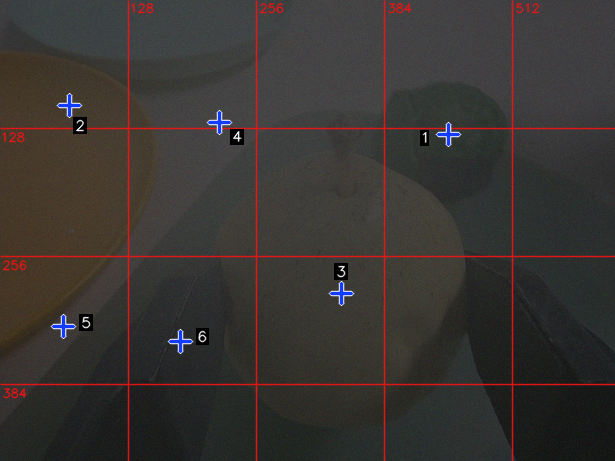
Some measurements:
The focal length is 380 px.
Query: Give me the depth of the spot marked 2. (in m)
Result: 0.218
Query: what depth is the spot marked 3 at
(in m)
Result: 0.077
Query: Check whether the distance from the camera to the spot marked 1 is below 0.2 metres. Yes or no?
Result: yes
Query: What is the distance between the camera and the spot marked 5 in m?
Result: 0.146
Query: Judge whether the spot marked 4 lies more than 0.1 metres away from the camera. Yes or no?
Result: yes
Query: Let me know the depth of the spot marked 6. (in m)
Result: 0.065
